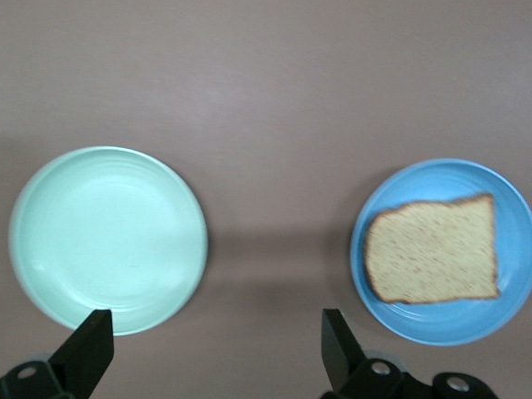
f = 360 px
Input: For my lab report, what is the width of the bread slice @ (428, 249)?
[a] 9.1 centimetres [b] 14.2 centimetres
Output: b
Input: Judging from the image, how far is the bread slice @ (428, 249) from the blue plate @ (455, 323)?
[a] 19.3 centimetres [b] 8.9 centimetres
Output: b
